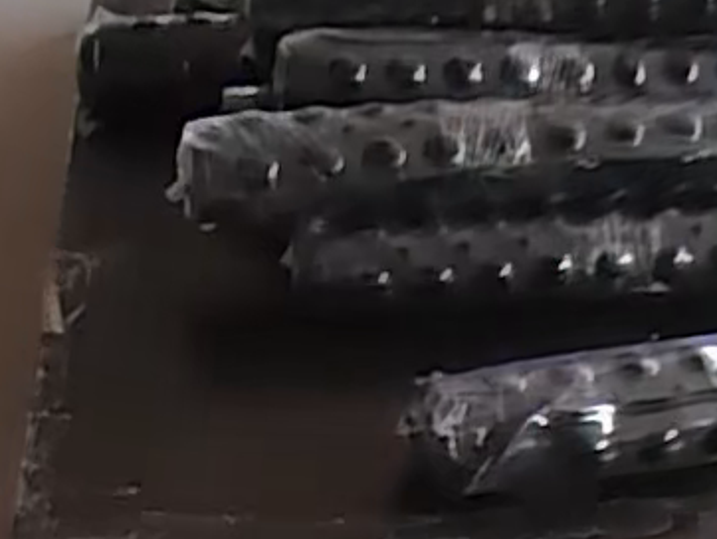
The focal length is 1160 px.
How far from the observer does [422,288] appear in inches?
30.86

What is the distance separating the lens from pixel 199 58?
988mm

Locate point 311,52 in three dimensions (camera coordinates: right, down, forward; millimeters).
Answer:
(-32, -151, 823)

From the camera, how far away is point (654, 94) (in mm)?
794

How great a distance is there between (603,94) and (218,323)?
36.6cm

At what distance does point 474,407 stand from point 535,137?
0.202 meters

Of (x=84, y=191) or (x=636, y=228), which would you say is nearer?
(x=636, y=228)

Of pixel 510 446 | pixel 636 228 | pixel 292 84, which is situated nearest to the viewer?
pixel 510 446

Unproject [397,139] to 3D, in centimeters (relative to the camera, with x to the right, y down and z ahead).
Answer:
(2.5, -8.4, 76.0)

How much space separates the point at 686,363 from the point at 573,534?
11.9 centimetres

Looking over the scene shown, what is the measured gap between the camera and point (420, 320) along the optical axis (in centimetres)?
82.7

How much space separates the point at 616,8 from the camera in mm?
809

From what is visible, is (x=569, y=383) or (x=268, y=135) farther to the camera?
(x=268, y=135)

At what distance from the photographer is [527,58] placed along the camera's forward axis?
0.788 metres

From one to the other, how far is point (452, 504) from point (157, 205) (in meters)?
0.375

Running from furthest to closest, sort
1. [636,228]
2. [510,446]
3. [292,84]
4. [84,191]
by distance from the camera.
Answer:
[84,191] → [292,84] → [636,228] → [510,446]

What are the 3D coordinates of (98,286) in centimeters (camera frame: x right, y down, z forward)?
(-21.3, 1.4, 97.2)

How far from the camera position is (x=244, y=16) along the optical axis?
0.968 metres

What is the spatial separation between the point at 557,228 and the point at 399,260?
10.7 cm

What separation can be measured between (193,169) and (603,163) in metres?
0.268

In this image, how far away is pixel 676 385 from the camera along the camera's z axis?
0.651 meters

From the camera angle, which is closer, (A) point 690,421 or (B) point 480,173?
(A) point 690,421

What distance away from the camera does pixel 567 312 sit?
2.562ft
